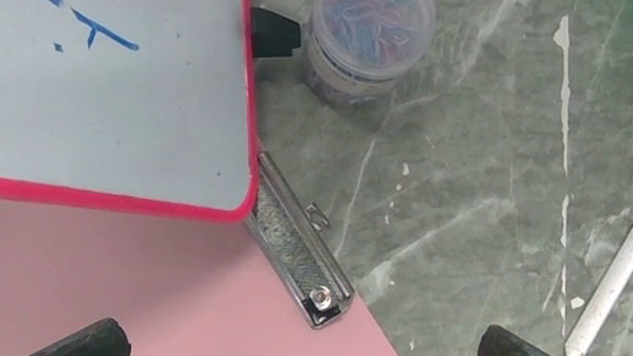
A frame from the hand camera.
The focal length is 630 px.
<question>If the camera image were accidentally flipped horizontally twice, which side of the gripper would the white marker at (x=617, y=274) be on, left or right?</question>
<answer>right</answer>
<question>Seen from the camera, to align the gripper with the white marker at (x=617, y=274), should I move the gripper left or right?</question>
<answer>right</answer>
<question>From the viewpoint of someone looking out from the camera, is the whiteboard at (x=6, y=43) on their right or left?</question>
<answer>left</answer>
